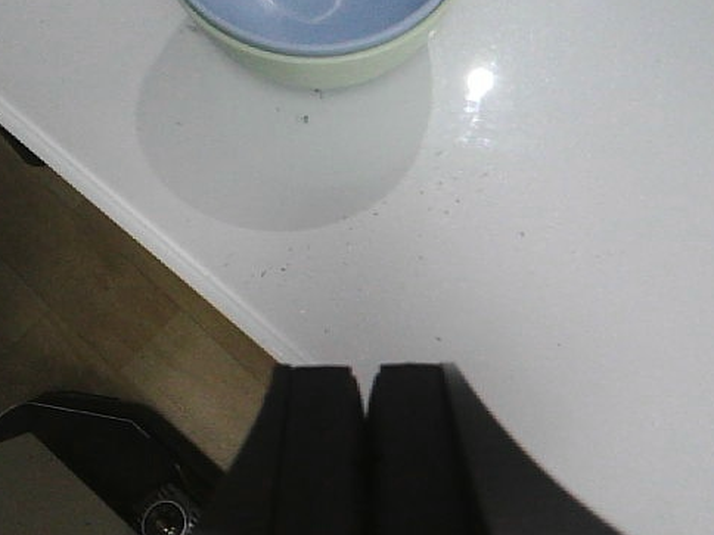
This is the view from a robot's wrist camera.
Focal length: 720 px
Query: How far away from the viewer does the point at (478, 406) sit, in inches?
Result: ~4.1 inches
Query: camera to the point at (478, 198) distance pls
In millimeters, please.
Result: ~329 millimeters
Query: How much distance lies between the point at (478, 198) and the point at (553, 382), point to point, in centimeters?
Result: ~8.6 centimeters
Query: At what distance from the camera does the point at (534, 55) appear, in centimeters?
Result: ~35.2 centimeters
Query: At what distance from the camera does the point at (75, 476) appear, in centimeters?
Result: ~82.6 centimeters
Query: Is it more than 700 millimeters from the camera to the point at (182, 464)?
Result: Yes
